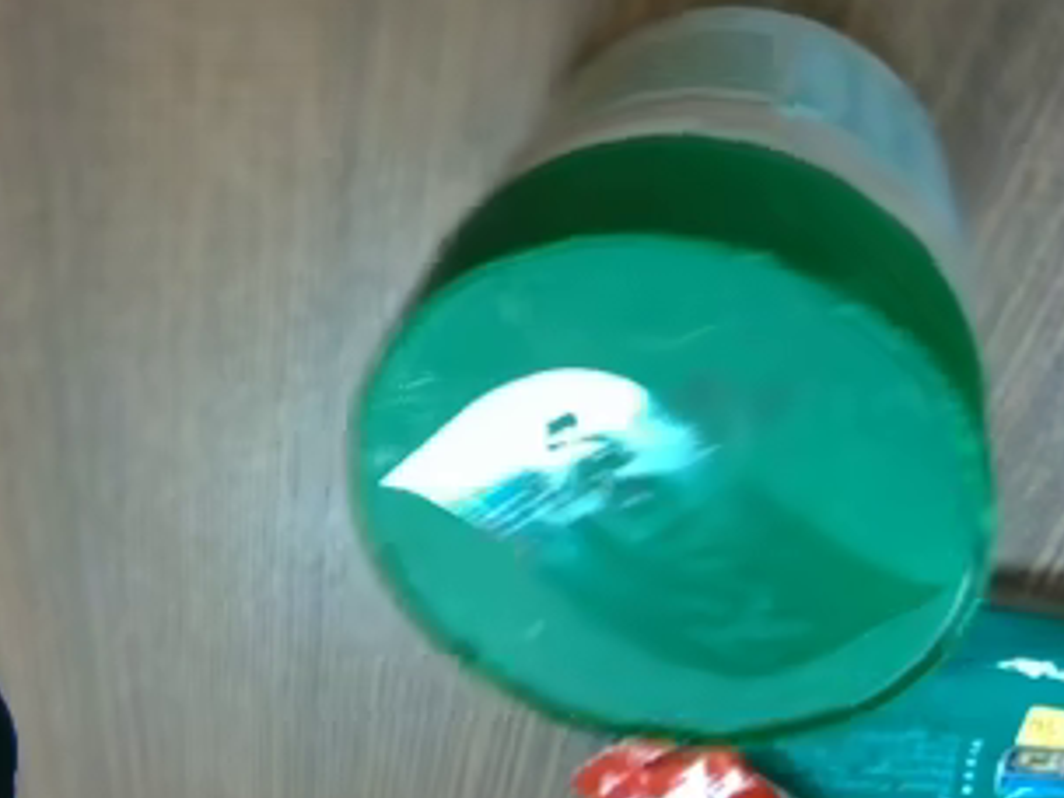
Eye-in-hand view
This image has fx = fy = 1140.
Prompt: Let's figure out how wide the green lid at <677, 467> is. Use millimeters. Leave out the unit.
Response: 60

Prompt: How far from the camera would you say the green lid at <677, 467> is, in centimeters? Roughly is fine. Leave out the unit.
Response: 11

